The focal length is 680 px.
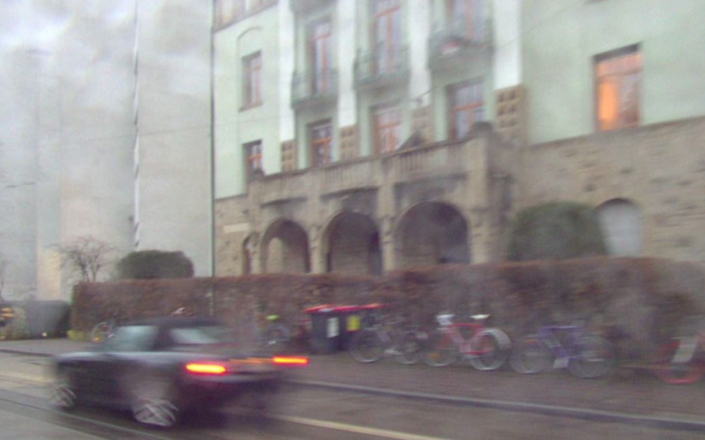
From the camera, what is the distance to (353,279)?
18411mm

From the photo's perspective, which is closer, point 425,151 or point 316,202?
point 425,151

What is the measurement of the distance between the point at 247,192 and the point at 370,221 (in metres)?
7.77

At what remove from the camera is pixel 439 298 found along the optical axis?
1296cm

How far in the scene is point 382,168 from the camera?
19.6 metres

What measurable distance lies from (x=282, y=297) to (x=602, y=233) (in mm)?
7560

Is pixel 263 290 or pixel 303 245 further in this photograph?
pixel 303 245

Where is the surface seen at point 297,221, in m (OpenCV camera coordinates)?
(-1.74, 0.06, 22.08)

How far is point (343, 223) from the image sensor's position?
22.7 metres

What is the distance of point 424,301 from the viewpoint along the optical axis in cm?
1321

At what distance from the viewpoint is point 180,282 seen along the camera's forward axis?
1992 cm

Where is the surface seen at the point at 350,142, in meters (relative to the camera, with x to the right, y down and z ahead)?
(-0.04, -2.44, 22.80)

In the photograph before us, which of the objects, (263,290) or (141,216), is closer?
(263,290)

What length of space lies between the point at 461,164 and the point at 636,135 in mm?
4321

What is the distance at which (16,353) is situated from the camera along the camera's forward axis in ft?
67.4

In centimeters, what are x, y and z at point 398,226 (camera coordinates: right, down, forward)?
(132, 18, 1920)

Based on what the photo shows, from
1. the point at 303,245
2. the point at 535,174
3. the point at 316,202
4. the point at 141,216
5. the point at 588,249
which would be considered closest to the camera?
the point at 588,249

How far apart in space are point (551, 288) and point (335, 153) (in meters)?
13.2

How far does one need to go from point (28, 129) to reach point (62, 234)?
15694 mm

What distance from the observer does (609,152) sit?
16973 millimetres

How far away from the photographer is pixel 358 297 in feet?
61.7

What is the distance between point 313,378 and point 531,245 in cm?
674

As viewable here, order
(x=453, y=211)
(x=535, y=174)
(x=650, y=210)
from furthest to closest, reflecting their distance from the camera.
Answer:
(x=453, y=211) > (x=535, y=174) > (x=650, y=210)
